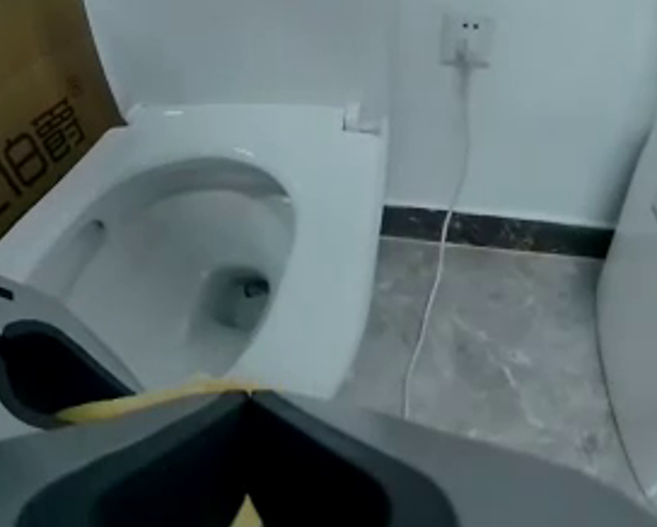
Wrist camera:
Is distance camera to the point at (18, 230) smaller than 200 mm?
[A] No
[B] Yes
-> [A]
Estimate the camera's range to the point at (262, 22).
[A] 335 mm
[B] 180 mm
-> [A]
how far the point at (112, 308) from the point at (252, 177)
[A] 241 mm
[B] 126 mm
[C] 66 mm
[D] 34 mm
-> [A]
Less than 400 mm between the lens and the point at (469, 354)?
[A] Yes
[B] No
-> [B]
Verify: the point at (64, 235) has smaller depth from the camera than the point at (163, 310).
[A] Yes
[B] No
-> [A]
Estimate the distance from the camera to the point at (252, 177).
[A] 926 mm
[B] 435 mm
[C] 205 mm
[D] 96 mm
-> [B]
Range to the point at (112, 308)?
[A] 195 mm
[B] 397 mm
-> [B]
